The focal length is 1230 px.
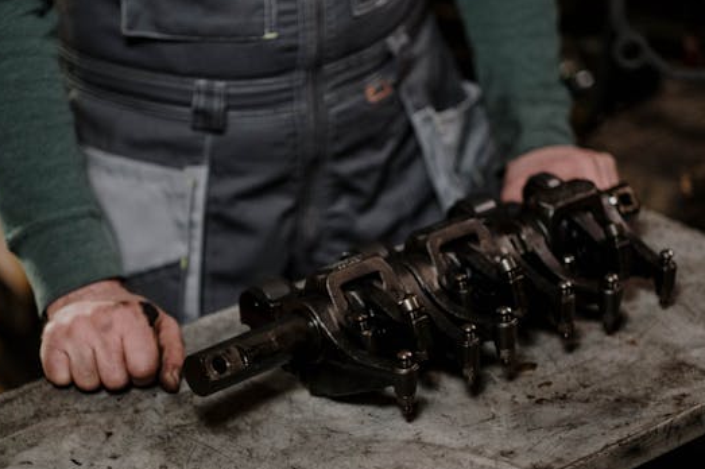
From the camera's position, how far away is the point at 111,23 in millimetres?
1340

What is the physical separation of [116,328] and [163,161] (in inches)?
11.2

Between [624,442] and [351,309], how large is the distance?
0.90ft

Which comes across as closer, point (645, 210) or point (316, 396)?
point (316, 396)

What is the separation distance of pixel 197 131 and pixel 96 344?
31 centimetres

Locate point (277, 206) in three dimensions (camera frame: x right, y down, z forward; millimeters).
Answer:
(-88, -32, 1424)

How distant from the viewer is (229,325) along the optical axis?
1.31 m

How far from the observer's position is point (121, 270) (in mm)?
1273

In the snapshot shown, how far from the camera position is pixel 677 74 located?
167cm

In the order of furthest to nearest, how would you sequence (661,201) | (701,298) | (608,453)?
(661,201)
(701,298)
(608,453)

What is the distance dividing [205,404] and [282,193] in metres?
0.34

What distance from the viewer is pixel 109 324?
46.2 inches

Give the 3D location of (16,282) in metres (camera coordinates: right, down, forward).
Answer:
(-0.72, 0.10, 2.64)

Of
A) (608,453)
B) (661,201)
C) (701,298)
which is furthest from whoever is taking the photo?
(661,201)

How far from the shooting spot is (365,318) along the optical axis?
113 centimetres

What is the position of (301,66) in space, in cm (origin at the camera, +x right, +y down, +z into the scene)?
(-6, -19, 136)

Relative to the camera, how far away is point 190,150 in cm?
138

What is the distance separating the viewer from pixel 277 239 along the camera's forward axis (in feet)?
4.73

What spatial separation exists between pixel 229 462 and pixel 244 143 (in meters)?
0.42

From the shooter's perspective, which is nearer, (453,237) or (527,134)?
(453,237)

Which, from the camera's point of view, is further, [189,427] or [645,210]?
[645,210]

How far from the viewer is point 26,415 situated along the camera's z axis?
1164mm

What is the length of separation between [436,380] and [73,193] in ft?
1.37
